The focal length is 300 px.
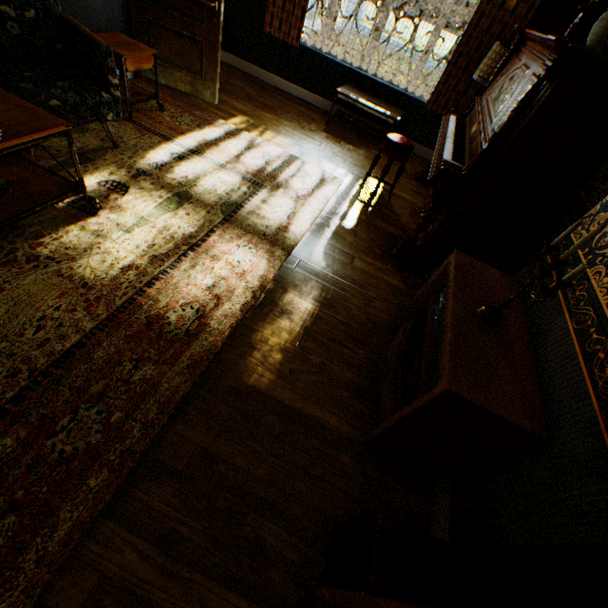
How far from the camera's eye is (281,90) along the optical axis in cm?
595

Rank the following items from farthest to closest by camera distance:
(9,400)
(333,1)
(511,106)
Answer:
1. (333,1)
2. (511,106)
3. (9,400)

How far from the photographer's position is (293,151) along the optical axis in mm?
4445

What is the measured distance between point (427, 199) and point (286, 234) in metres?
2.61

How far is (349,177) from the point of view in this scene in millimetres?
4445

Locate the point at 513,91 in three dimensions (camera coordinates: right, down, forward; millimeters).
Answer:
(1981, -2008, 2875)

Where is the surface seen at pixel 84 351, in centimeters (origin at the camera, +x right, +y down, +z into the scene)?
(-134, 29, 186)

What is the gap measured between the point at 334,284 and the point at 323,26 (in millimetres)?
5142

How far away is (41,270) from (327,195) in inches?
118

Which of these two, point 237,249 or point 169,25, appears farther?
point 169,25

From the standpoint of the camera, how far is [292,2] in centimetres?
502

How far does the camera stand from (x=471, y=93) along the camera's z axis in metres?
4.93

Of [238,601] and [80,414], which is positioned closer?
[238,601]

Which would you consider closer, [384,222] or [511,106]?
[511,106]

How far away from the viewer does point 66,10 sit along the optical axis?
3.32m

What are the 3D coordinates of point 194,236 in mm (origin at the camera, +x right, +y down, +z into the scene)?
(-991, -614, 2746)

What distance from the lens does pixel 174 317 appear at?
2186 mm

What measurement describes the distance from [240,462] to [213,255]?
5.51ft

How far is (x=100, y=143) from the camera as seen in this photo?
320cm

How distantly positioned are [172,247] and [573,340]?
277cm

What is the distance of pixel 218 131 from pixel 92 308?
10.3ft

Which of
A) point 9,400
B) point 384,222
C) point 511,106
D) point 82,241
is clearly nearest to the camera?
point 9,400

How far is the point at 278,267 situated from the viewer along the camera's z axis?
2.81 meters
